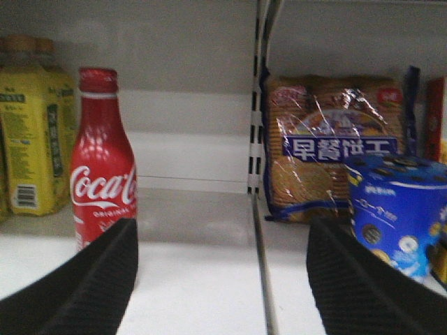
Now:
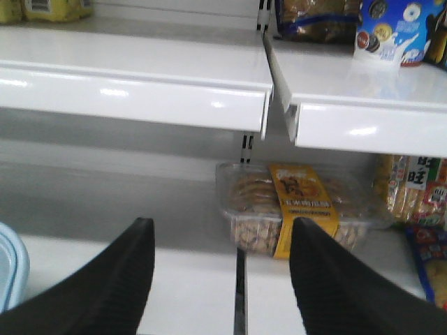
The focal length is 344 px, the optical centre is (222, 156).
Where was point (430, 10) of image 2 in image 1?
[427, 241]
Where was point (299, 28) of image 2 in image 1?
[290, 214]
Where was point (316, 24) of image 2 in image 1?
[307, 211]
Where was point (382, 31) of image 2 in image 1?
[379, 256]
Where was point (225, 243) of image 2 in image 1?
out of view
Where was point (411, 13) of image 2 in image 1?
[407, 244]
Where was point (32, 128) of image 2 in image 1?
hidden
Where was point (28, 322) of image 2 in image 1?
on the gripper
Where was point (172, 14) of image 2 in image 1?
[163, 180]
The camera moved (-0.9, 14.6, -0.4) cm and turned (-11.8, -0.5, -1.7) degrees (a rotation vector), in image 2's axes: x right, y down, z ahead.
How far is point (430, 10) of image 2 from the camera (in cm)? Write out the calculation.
Match in image 1: (427, 241)
Lens distortion: small
With the camera's turn undone = (427, 241) rotated by (11.8, 0.5, 1.7) degrees = (423, 175)
Disparity in y = 175 - 10 = 165 px
Pixels from centre = 175 - 156 = 19 px
Depth = (focal length * move down - pixels from centre * move ahead) / disparity = (344 * 14.6 - 19 * (-0.4)) / 165 = (5022.4 - (-7.6)) / 165 = 5030 / 165 = 30.5 cm
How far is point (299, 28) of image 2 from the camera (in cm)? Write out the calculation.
Match in image 1: (290, 214)
Lens distortion: small
With the camera's turn undone = (290, 214) rotated by (11.8, 0.5, 1.7) degrees = (291, 145)
Disparity in y = 145 - 28 = 117 px
Pixels from centre = 145 - 156 = -11 px
Depth = (focal length * move down - pixels from centre * move ahead) / disparity = (344 * 14.6 - (-11) * (-0.4)) / 117 = (5022.4 - 4.4) / 117 = 5018 / 117 = 42.9 cm
